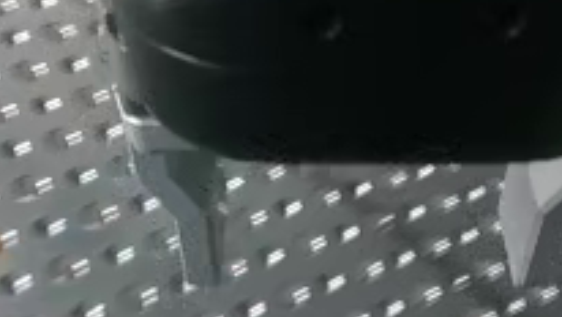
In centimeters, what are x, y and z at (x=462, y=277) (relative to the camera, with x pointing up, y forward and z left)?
(-3.8, 26.3, -5.8)

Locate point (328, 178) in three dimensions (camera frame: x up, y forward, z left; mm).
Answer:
(-7, 273, -16)

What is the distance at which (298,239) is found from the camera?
0.253 m

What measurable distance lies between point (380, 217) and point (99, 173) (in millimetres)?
90

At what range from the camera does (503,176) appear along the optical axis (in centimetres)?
29.8

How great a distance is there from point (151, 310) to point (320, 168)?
0.261ft

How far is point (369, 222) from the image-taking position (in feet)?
0.874

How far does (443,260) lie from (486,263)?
0.016 meters

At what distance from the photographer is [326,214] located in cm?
26.3

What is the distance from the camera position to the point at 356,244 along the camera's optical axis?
0.258 m

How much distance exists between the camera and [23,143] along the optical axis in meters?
0.245

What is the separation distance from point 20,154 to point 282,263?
0.082 metres

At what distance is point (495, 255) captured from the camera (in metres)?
0.274

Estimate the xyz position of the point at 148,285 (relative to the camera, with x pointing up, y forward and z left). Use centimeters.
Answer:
(-3.5, 22.7, 3.6)

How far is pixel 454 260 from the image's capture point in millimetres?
267

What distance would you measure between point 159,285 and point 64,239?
0.029 meters

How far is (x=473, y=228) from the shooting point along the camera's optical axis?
27.8 centimetres
